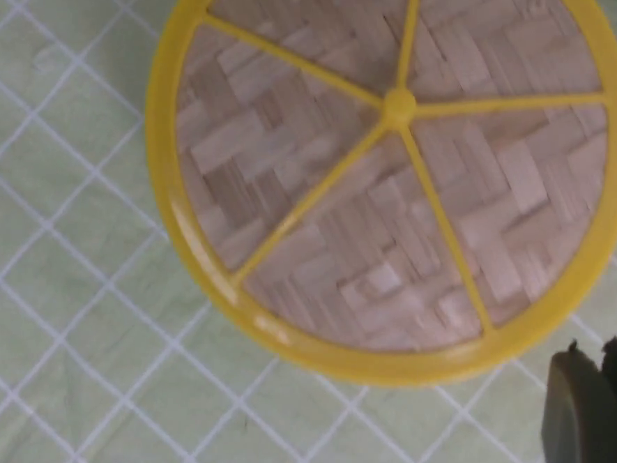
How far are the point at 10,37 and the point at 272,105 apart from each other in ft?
0.653

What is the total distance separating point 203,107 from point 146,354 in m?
0.151

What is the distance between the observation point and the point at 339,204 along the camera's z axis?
0.912ft

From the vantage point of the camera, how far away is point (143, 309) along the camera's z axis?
14.44 inches

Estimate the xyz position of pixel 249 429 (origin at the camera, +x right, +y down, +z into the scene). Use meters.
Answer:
(-0.033, 0.112, 0.357)

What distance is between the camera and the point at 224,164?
28.8 cm

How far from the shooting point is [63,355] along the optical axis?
0.364 metres

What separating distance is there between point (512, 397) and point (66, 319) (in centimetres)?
25.7

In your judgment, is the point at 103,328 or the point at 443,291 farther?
the point at 103,328

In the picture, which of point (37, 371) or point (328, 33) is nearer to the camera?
point (328, 33)

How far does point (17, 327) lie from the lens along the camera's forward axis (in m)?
0.367

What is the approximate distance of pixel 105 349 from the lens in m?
0.365

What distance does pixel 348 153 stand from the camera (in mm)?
279

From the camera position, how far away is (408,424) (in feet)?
1.166

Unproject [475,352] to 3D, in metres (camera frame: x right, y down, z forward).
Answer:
(0.075, 0.054, 0.279)

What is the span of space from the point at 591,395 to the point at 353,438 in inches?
11.11

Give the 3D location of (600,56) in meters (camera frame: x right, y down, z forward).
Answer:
(0.135, -0.081, 0.288)

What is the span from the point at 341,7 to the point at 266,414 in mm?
220

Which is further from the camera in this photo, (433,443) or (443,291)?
(433,443)

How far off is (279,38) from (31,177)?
0.180m

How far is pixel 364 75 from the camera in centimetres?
28.4
